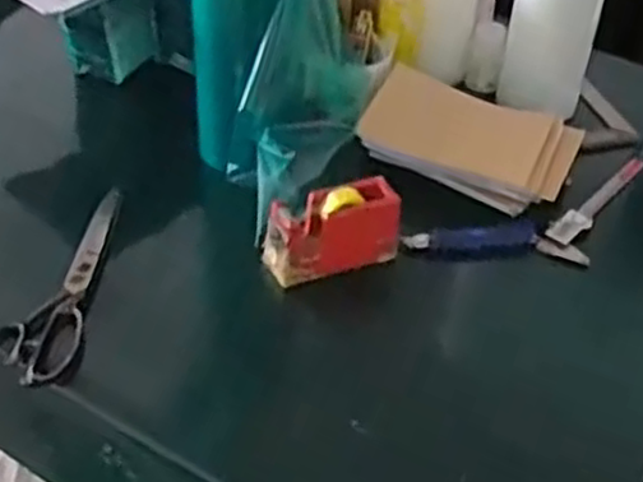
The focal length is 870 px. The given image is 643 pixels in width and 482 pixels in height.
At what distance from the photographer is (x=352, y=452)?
39.51 inches

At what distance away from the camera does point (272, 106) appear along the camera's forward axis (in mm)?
973

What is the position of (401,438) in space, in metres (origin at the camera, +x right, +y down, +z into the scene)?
(0.096, 0.236, 1.038)

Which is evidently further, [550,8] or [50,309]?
[550,8]

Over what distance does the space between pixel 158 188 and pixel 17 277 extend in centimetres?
26.3

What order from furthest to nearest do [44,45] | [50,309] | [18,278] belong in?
1. [44,45]
2. [18,278]
3. [50,309]

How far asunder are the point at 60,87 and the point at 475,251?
770 millimetres

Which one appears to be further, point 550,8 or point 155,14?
point 155,14

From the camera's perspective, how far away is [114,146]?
1.226 meters

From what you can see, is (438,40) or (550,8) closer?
(550,8)

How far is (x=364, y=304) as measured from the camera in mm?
949

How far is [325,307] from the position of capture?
936 mm

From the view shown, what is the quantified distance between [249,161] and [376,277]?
0.662 feet

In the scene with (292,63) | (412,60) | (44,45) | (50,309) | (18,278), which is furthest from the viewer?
(44,45)

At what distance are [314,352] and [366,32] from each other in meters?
0.429

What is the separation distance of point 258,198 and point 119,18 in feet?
1.034

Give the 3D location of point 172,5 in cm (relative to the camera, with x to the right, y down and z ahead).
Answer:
(-19.6, -31.2, 116.0)

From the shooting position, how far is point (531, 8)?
1.047m

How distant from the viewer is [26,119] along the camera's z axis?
139.0cm

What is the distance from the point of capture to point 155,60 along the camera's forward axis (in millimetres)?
1205

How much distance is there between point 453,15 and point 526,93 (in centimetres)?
14.1

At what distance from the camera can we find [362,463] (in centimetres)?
101.5

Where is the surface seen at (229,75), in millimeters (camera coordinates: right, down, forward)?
(-101, -181, 957)
